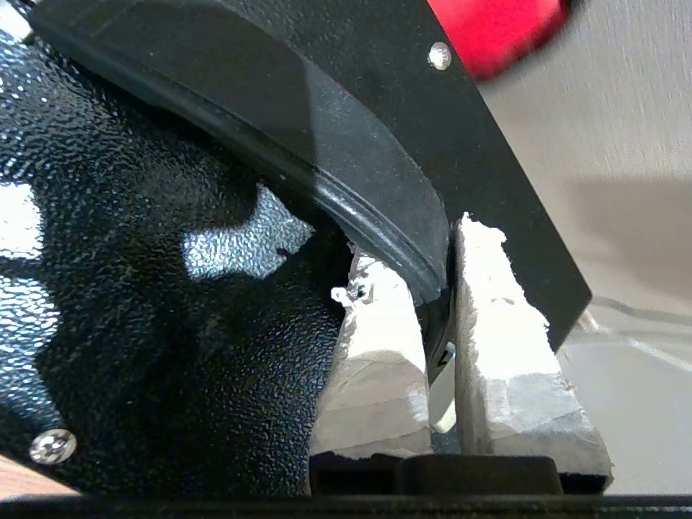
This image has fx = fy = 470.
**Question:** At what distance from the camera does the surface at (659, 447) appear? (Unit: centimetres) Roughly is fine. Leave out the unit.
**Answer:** 53

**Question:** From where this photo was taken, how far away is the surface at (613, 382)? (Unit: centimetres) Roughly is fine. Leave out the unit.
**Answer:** 62

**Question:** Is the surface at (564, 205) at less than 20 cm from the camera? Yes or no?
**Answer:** no

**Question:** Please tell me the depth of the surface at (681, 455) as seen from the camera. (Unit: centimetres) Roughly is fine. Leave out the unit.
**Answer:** 51

